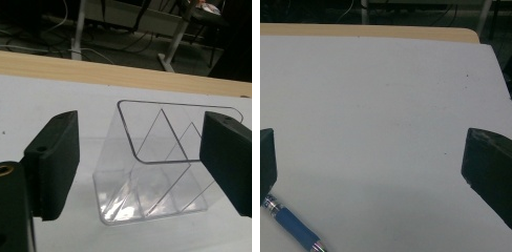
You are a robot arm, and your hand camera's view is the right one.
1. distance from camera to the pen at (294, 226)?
around 6.2 in
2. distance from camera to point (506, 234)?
around 6.9 in
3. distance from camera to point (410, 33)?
around 16.8 in
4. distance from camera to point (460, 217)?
around 7.1 in
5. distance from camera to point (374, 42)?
around 14.2 in
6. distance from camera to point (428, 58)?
around 13.0 in
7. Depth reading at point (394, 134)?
around 9.2 in
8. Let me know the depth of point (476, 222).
around 7.1 in
